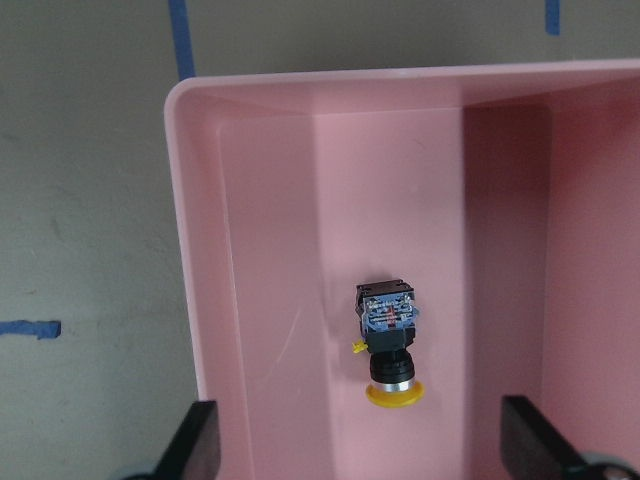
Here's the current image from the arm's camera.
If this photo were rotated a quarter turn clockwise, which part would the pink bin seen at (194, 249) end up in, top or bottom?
top
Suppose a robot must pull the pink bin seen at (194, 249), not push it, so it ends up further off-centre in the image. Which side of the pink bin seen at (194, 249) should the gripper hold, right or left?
left
